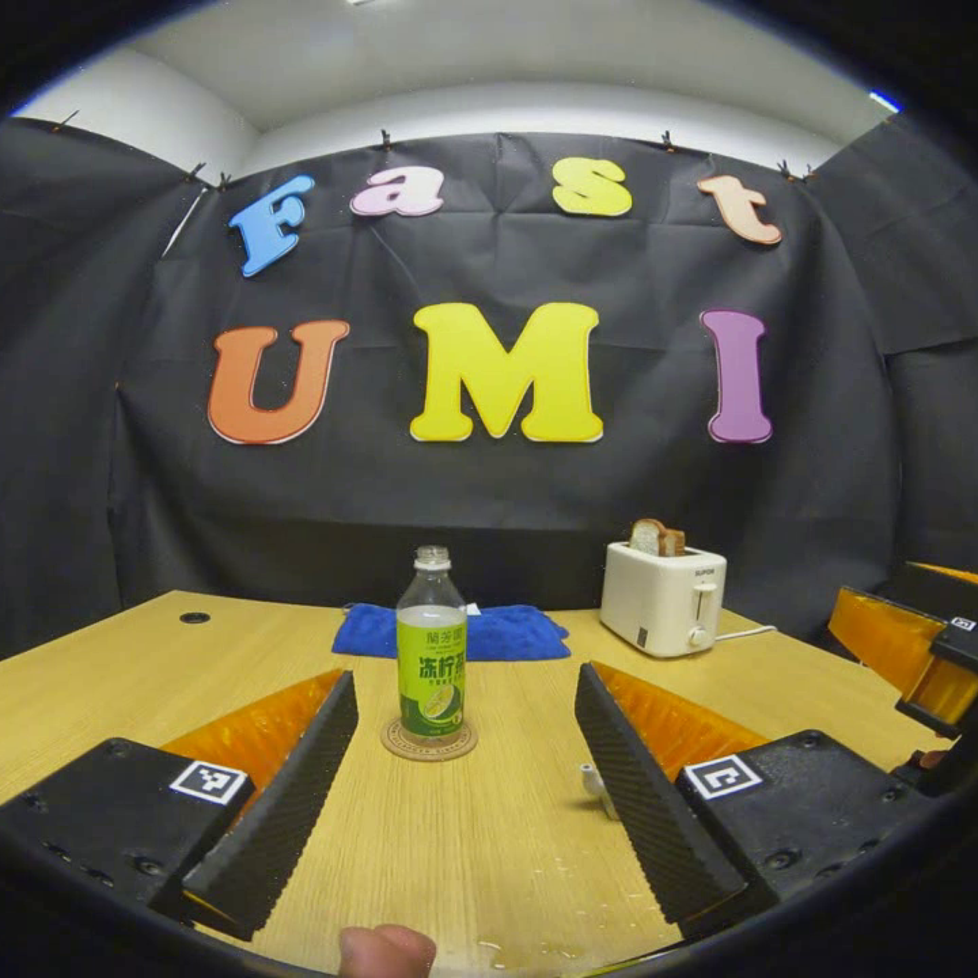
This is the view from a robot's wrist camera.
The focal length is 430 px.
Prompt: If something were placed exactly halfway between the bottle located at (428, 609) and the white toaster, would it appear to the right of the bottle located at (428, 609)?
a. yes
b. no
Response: a

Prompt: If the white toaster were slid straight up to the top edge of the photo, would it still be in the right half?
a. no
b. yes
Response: b

